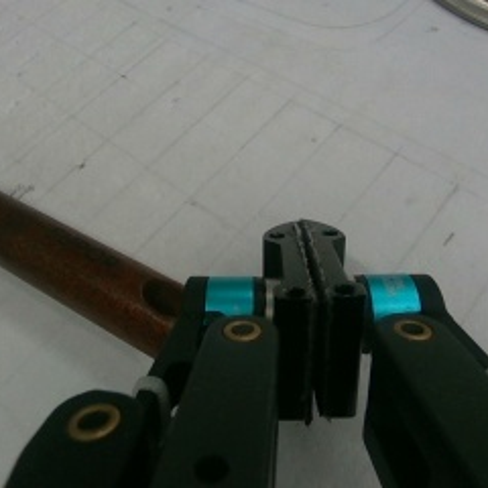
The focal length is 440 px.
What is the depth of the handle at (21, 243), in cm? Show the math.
True span ≈ 1.6 cm
Opposite edges: (8, 269), (37, 213)
Span in pixels = sqrt((37 - 8)^2 + (269 - 213)^2) = 63 px
Depth = focal length * true span / span in pixels = 440 * 1.6 / 63 = 11.2 cm
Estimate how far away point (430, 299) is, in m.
0.077
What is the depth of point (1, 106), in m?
0.159
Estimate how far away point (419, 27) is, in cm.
15.5
